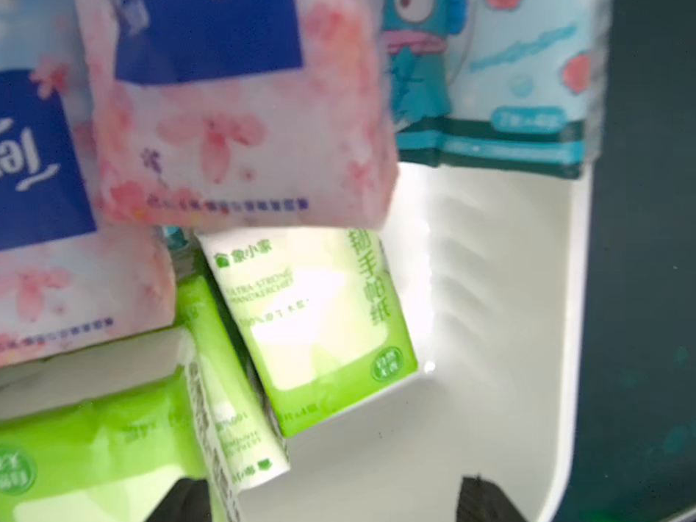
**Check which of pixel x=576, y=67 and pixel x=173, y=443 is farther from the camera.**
Pixel x=173, y=443 is the farther one.

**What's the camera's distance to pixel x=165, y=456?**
Depth: 11.6 centimetres.

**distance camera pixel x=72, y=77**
Estimated at 8.2 centimetres.

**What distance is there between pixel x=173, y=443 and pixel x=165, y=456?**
Approximately 0.4 centimetres.

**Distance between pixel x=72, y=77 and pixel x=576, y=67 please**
Straight line: 8.6 centimetres.

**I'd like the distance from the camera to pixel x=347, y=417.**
20.7 centimetres or so.

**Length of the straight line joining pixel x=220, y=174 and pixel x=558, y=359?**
Around 11.3 centimetres, point to point.

